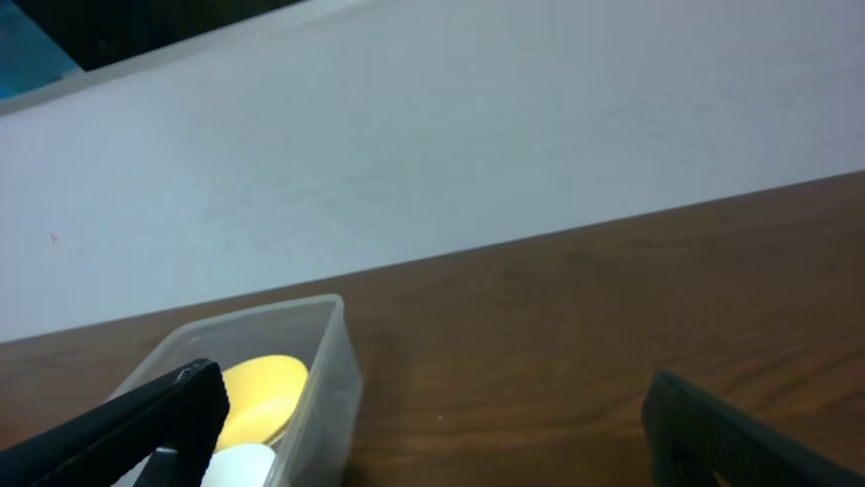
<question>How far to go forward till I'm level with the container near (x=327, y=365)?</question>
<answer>roughly 8 in</answer>
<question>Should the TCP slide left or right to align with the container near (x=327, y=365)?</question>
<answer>left</answer>
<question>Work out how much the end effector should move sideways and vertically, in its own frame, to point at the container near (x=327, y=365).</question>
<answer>left: 3 in, down: 6 in</answer>
